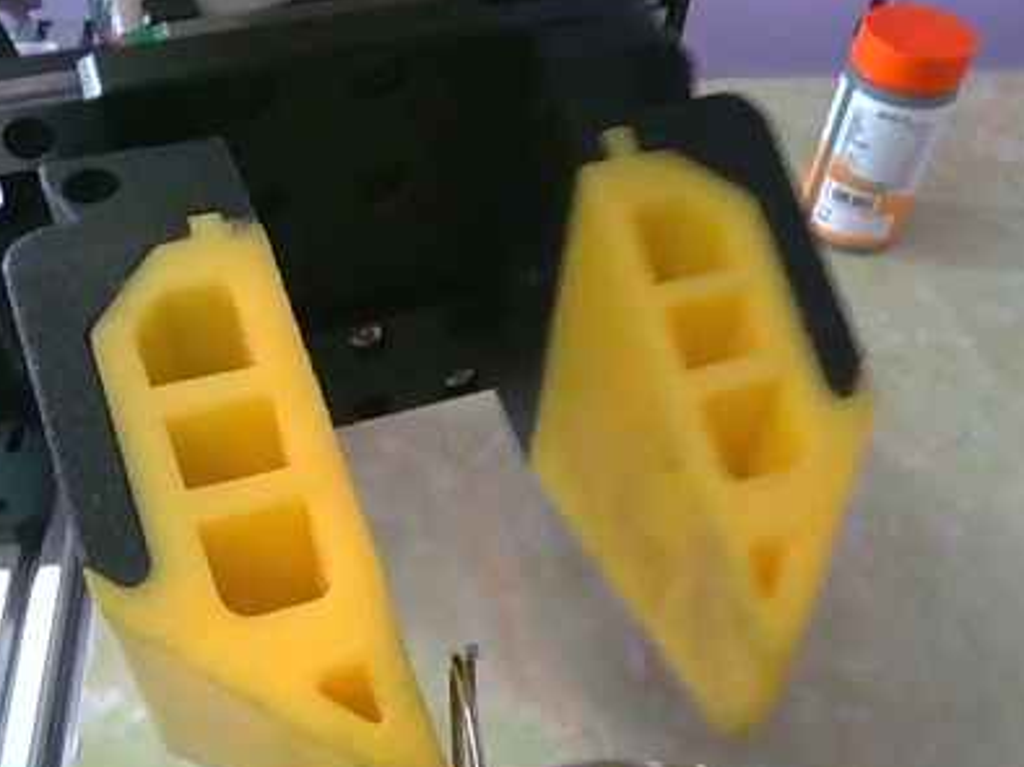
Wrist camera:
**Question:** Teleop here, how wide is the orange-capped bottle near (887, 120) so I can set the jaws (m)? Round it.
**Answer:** Approximately 0.05 metres

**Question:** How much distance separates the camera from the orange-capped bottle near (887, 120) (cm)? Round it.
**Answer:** Approximately 46 centimetres

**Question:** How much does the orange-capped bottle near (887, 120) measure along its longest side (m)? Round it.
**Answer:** Approximately 0.12 metres

